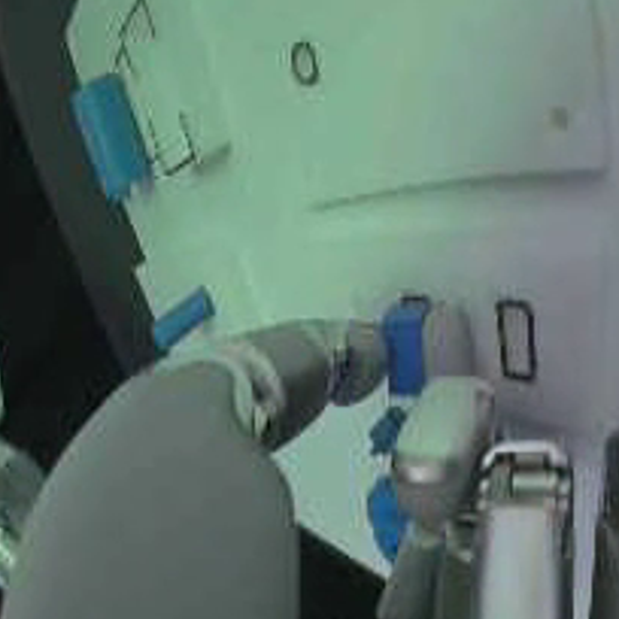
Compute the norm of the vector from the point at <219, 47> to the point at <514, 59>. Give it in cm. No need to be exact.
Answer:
13 centimeters
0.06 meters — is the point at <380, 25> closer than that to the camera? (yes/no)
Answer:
No
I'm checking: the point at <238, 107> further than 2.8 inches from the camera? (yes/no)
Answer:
Yes
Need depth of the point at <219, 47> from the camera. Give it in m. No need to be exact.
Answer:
0.17 meters
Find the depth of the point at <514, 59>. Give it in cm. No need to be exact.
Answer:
9 centimeters
